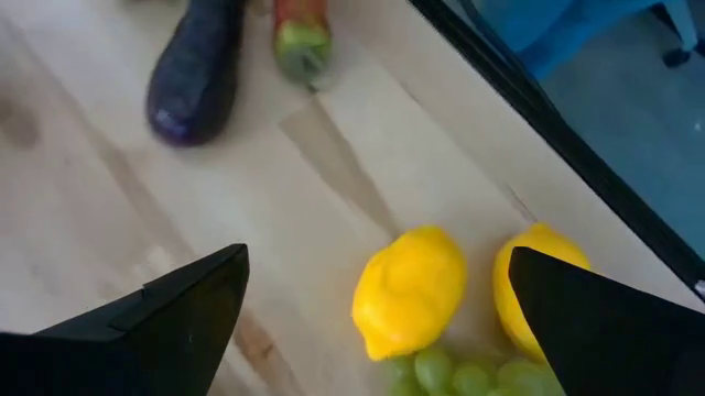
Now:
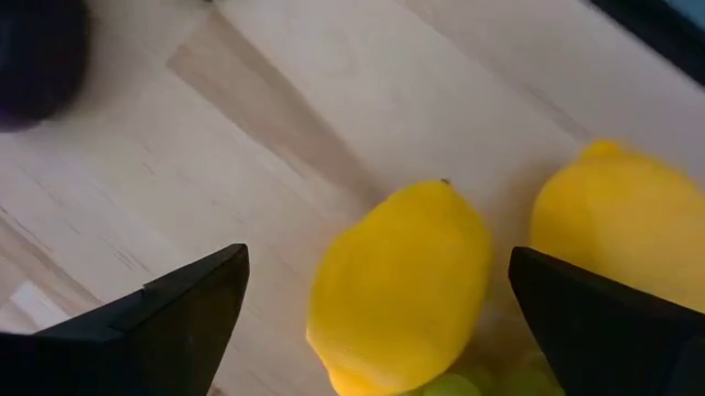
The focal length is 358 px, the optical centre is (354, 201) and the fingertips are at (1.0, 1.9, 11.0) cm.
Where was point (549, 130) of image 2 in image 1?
[509, 209]
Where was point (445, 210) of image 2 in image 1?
[443, 244]
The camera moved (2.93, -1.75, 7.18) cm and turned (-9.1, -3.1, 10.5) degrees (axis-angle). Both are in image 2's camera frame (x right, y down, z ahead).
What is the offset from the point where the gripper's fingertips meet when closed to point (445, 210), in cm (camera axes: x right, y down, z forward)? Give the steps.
Same point in image 1: (443, 244)
Lens distortion: small
With the camera's turn undone = (443, 244) rotated by (9.1, 3.1, -10.5) degrees = (465, 169)
Parallax in y = 169 − 210 = -41 px
Pixels from centre = 169 − 201 = -32 px
Depth = (focal length × move down − pixels from centre × move ahead) ÷ parallax = (358 × (-1.75) − (-32) × 7.18) ÷ (-41) = (-626.5 − (-229.76)) ÷ (-41) = -396.74 ÷ (-41) = 9.7 cm
Right of the camera = (x − centre x) × depth ÷ focal length = (445 − 354) × 9.7 ÷ 358 = 2.5 cm
Down from the camera = (y − centre y) × depth ÷ focal length = (210 − 201) × 9.7 ÷ 358 = 0.2 cm
From the fingertips = (right, down, depth) − fingertips = (2.5, 0.2, 9.7) − (1.0, 1.9, 11.0) = (1.5, -1.7, -1.3) cm
Would closing now pinch that exact spot? no
